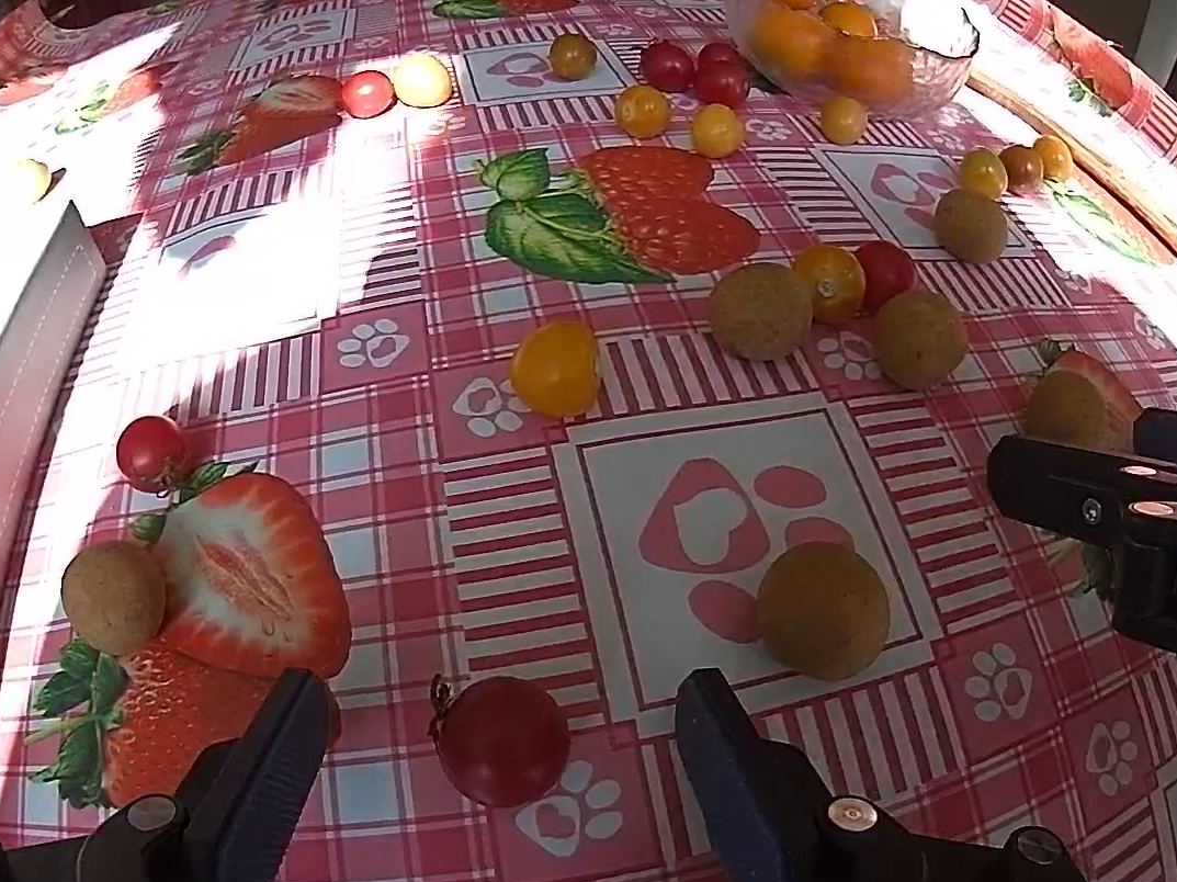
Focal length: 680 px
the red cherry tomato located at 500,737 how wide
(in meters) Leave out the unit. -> 0.023
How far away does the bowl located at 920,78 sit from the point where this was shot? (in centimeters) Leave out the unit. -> 19.0
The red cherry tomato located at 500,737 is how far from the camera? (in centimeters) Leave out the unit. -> 10.8
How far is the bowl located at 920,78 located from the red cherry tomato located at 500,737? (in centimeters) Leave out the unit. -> 27.9
